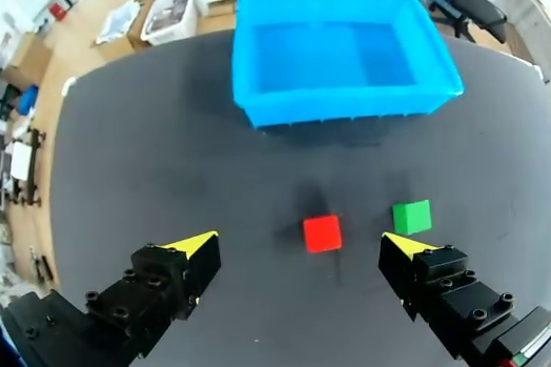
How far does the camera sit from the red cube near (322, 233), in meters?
0.186
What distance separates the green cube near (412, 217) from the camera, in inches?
7.5
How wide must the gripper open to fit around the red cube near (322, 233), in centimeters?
3.2
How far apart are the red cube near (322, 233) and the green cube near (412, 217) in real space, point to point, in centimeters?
9.1
